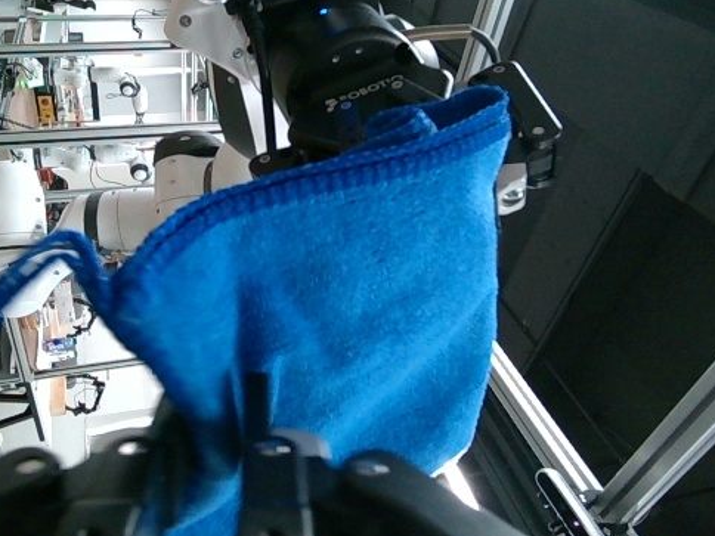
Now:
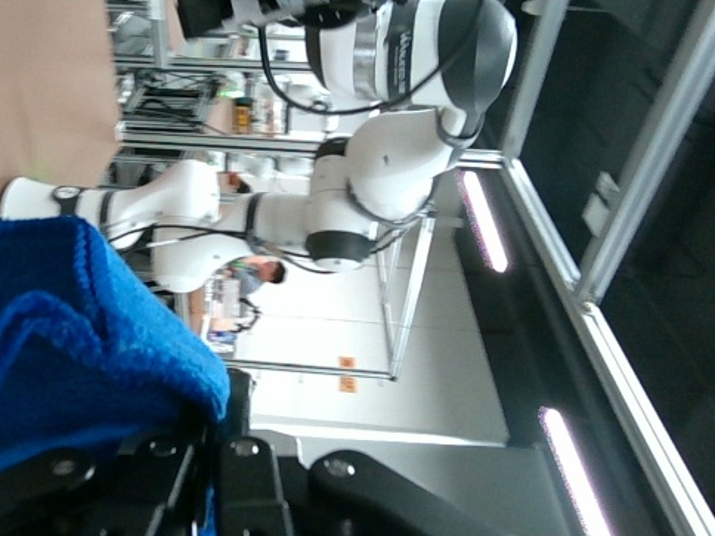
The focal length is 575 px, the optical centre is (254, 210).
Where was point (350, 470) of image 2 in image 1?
on the gripper
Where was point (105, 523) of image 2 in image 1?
on the gripper
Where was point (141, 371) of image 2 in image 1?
moved
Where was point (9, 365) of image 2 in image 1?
moved
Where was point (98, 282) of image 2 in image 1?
moved
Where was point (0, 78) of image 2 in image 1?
out of view
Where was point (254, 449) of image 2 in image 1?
on the gripper
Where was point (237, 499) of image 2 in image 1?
on the gripper
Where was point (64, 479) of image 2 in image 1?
on the gripper
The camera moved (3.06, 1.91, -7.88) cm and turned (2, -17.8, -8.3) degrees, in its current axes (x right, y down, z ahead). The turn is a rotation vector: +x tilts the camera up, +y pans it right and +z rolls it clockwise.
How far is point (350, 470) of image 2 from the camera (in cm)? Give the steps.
In image 1: it moves with the camera, so can't triangulate
Depth ≈ 10.8 cm
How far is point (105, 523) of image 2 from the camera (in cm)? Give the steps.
In image 1: it moves with the camera, so can't triangulate
Depth ≈ 8.8 cm
